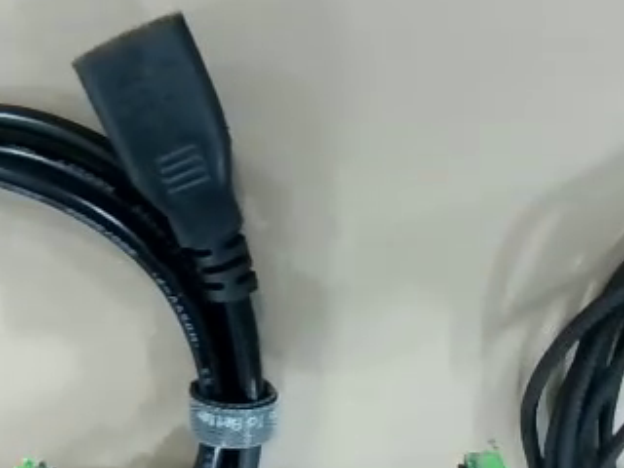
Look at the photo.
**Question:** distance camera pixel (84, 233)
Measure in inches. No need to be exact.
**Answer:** 6 inches

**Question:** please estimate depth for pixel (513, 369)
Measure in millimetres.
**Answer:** 179 millimetres

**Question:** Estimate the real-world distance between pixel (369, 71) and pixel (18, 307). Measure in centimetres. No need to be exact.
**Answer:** 10 centimetres

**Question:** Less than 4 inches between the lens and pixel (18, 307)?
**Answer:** no

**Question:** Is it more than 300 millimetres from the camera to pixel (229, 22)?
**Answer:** no

